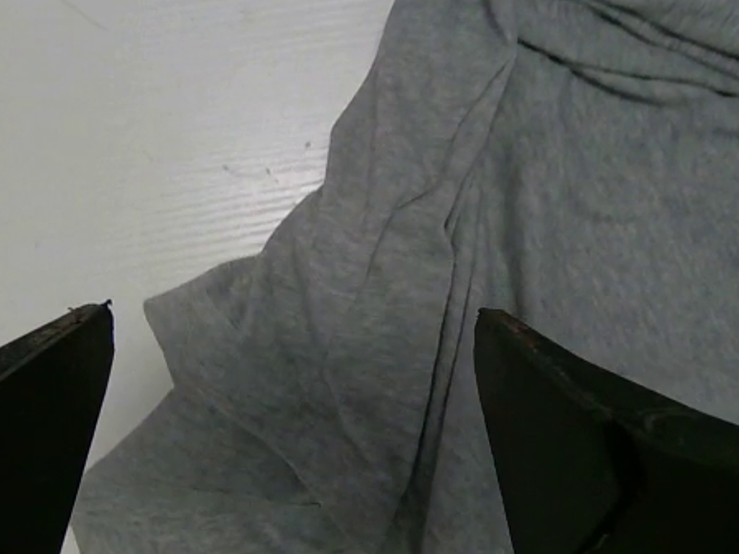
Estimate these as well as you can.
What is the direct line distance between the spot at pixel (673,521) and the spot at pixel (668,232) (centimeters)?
23.2 cm
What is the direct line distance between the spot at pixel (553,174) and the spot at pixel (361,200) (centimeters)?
8.1 cm
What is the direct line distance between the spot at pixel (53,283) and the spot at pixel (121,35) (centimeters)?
11.5 cm
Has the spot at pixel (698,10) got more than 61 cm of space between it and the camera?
no
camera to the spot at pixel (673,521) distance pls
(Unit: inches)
Looks like 2.7 in.
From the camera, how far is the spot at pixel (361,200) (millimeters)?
Maybe 278 mm.
